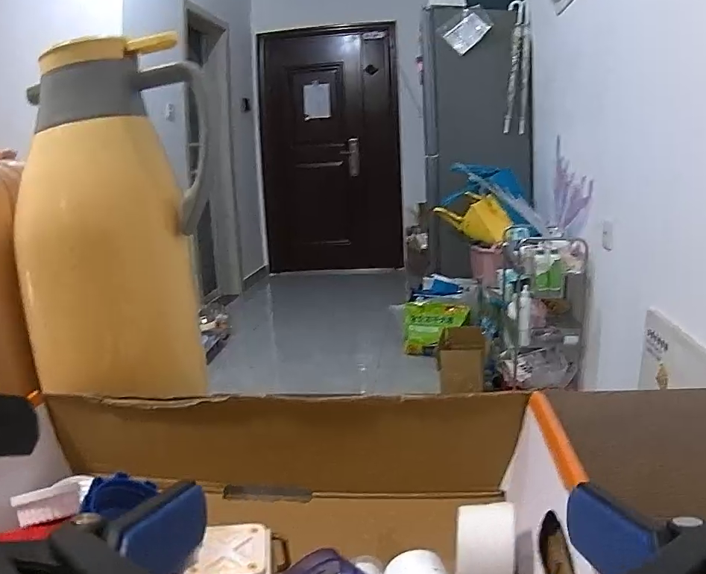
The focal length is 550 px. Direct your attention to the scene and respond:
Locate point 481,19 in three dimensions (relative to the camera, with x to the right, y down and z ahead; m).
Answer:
(0.639, -1.421, 2.614)

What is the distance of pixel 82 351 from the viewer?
361 mm

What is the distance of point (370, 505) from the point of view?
31.3 centimetres

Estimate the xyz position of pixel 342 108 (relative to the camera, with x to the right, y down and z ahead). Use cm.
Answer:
(-10.0, -149.2, 447.1)

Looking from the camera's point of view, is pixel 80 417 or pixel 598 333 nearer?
pixel 80 417

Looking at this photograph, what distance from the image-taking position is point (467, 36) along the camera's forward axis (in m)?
2.645

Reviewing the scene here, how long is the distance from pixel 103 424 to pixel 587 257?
176.5 cm

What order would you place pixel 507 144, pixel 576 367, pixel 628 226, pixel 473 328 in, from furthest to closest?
pixel 507 144
pixel 473 328
pixel 576 367
pixel 628 226

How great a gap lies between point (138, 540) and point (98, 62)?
36.0 centimetres

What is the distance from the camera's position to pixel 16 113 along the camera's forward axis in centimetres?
249.1

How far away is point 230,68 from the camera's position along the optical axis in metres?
4.008

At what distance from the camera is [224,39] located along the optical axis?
12.644 feet

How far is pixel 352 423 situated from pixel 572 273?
1.665m

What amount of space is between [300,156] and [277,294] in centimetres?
122.4

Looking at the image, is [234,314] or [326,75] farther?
[326,75]

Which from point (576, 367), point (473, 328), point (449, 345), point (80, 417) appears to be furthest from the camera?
point (473, 328)

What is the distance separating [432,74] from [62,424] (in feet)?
8.983

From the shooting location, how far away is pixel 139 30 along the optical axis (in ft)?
8.444

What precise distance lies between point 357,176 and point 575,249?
2.974 metres

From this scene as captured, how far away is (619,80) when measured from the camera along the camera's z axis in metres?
1.427

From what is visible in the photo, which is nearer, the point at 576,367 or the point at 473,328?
the point at 576,367

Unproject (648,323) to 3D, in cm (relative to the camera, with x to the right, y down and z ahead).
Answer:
(73.7, 7.5, 125.1)

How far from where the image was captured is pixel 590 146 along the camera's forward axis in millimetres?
1756
